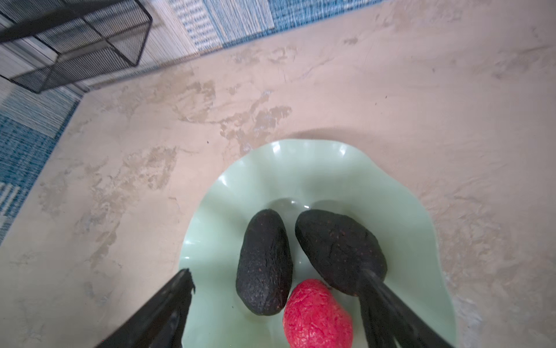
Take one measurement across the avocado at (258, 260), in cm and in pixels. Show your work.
Physical size: about 5.4 cm
Edges: (239, 258), (292, 266)
Apparent size = sqrt((292 - 239)^2 + (266 - 258)^2) = 54 px
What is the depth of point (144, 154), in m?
0.386
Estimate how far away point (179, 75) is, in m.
0.457
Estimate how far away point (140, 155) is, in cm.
38.7
